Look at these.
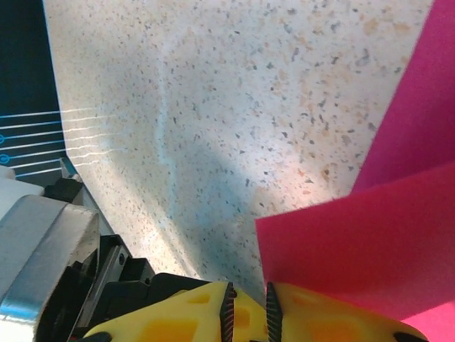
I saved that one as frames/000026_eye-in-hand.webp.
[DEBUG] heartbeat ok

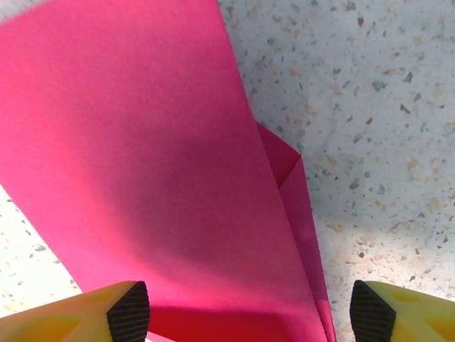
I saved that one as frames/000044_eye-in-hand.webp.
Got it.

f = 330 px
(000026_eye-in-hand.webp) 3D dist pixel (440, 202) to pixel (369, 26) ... 5 cm
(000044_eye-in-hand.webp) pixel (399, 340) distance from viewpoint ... 6 cm
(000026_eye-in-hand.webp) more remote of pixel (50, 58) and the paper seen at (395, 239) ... pixel (50, 58)
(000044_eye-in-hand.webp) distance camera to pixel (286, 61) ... 11 cm
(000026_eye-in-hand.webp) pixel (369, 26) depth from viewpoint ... 9 cm
